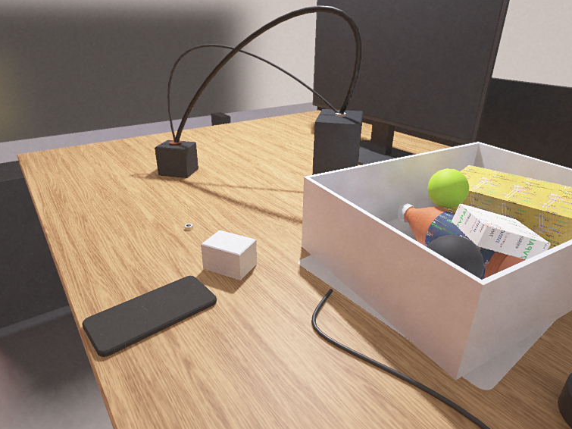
[INFO] the box near 530,203 depth from viewpoint: 574 mm
[INFO] the spot at 530,262-to-phone near 146,314 depth gap: 91 mm
[INFO] measured depth of the block near 229,255: 538 mm
[INFO] the spot at 217,251 range from camera: 545 mm
